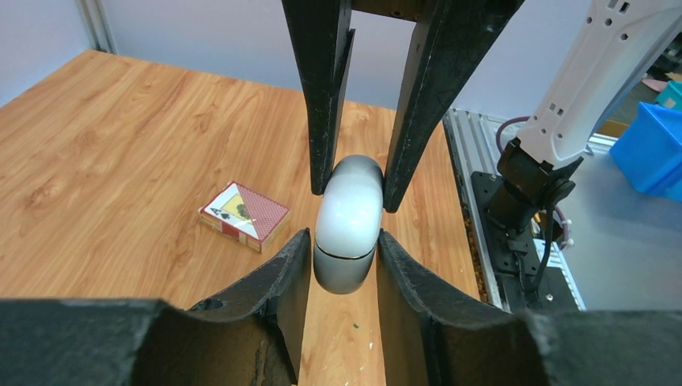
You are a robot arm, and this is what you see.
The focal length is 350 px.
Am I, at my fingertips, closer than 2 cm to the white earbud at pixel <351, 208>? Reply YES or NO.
NO

